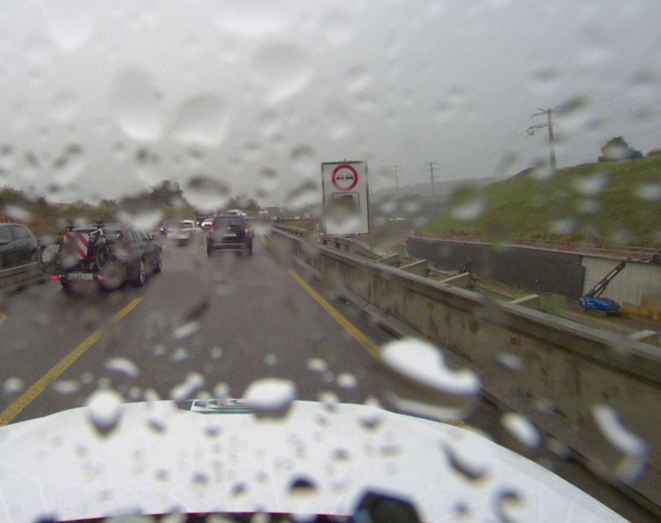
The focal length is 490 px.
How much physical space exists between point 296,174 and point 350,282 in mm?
5583

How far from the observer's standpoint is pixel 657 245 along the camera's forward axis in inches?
2360

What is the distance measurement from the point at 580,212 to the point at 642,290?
28801 mm

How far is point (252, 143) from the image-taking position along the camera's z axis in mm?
13423

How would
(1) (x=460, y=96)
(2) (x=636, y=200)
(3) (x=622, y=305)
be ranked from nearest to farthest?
1. (1) (x=460, y=96)
2. (3) (x=622, y=305)
3. (2) (x=636, y=200)

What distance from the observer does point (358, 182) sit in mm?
13891

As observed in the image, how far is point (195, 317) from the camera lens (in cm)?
743

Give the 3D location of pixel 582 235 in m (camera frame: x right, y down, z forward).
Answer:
(31.06, -3.76, 73.66)

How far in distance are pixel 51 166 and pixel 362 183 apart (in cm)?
828

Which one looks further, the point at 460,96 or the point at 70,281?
the point at 460,96

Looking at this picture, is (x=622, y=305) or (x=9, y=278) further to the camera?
(x=622, y=305)

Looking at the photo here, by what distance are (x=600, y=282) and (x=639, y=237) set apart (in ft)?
19.8

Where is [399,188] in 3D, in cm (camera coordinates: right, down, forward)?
(167, -196, 1387)

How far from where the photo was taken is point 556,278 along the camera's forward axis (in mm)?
72108

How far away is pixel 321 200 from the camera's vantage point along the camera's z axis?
13810 mm

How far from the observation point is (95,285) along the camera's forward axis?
8.53 m

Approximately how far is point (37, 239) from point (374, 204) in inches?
345

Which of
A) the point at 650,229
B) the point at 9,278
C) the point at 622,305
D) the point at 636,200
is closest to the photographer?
the point at 9,278

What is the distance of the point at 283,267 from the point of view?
13.7 m

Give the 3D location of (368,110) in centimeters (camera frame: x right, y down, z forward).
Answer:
(88, -397, 1345)

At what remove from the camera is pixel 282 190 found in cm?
1373

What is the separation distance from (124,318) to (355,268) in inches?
172

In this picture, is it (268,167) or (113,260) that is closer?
(113,260)
